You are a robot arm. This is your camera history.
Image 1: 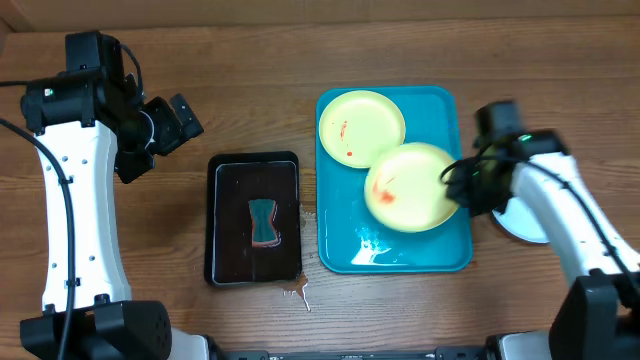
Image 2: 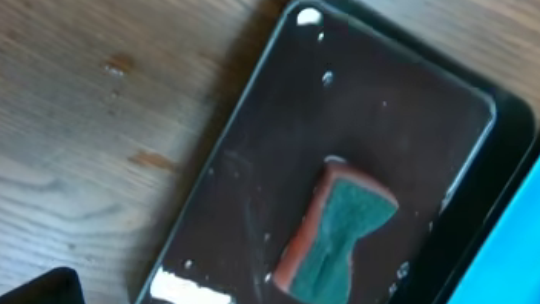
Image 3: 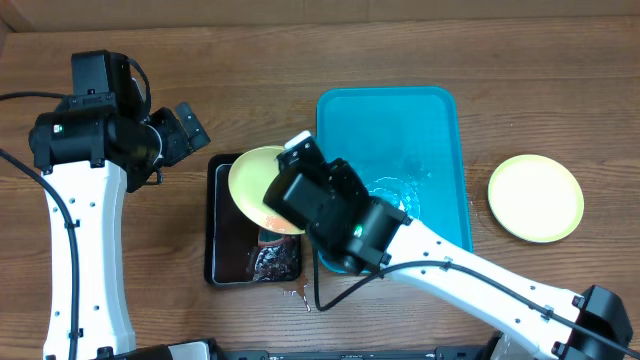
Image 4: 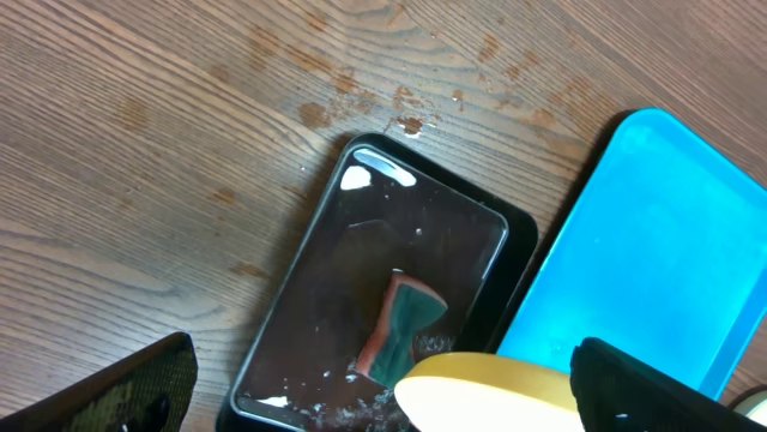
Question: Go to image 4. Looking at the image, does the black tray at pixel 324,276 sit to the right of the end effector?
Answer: No

